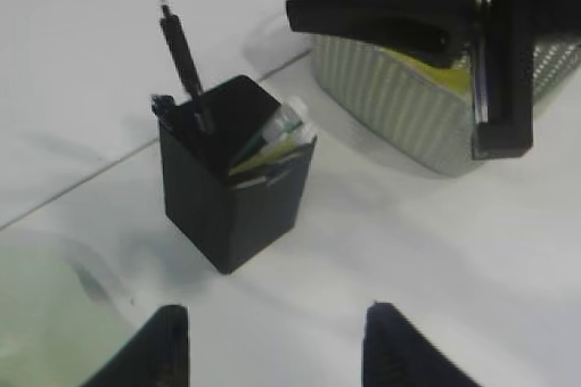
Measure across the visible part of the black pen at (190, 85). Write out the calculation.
Actual size ~ 9.2 cm
Edges: (163, 1), (207, 135)
Size in the image = sqrt((207 - 163)**2 + (135 - 1)**2) = 141 px
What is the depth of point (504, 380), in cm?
38.1
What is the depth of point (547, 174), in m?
0.503
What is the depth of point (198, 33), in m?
0.568
